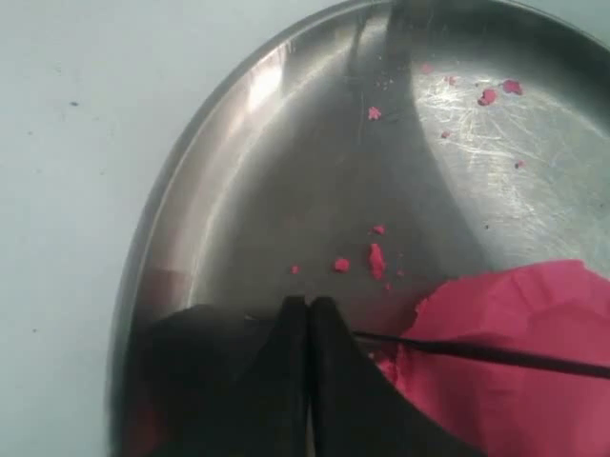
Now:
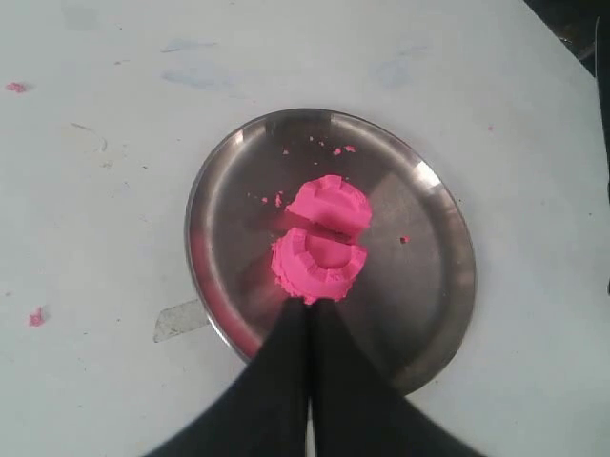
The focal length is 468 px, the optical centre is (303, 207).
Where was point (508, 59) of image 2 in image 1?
out of view
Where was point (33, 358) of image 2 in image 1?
out of view
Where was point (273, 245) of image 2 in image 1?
hidden
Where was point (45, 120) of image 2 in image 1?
out of view
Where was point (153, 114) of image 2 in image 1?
out of view
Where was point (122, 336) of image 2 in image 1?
out of view
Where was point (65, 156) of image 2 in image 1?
out of view
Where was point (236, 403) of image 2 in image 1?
on the gripper
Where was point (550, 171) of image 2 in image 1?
out of view
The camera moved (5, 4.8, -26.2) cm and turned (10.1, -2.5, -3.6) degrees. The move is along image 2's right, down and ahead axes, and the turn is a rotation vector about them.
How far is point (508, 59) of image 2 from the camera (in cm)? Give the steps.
Match in image 1: out of view, so can't triangulate
Depth ≈ 61.0 cm
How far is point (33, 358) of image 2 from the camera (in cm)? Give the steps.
Match in image 1: out of view, so can't triangulate
Depth ≈ 29.9 cm
